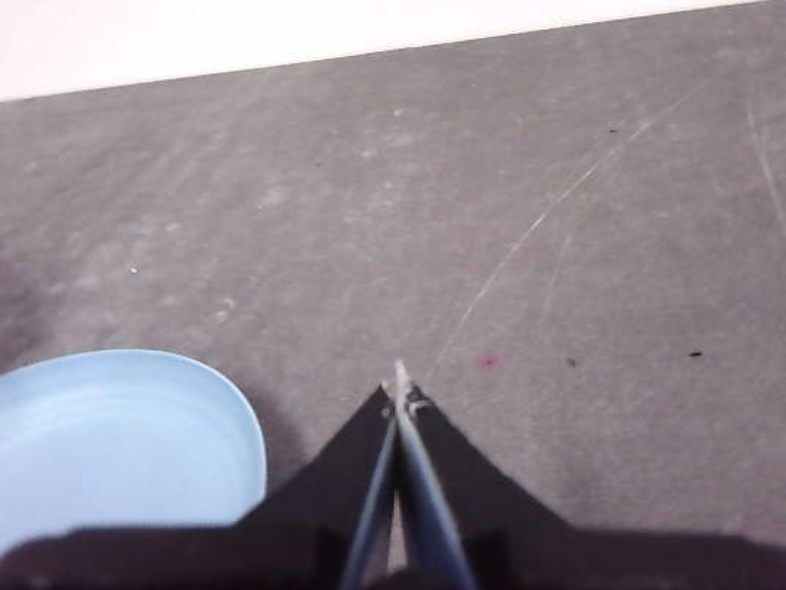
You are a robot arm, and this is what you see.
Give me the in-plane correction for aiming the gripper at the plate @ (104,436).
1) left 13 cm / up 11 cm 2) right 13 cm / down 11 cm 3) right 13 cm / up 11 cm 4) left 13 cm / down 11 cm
4
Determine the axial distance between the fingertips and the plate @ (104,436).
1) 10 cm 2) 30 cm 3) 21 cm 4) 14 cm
4
